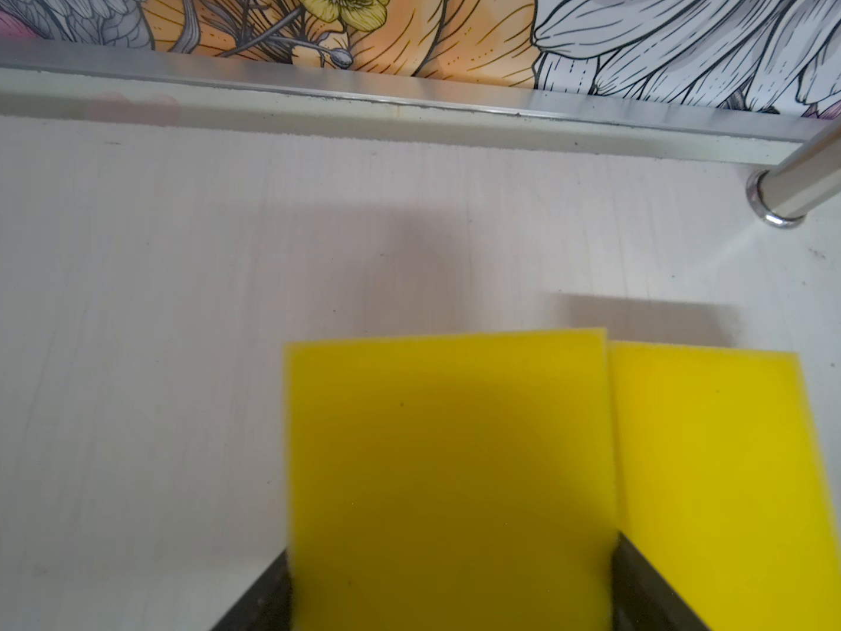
**Question:** I need to know whether the yellow sponge at pixel <447, 448> is less than 8 centimetres from the hand's fingertips. (yes/no)
**Answer:** Yes

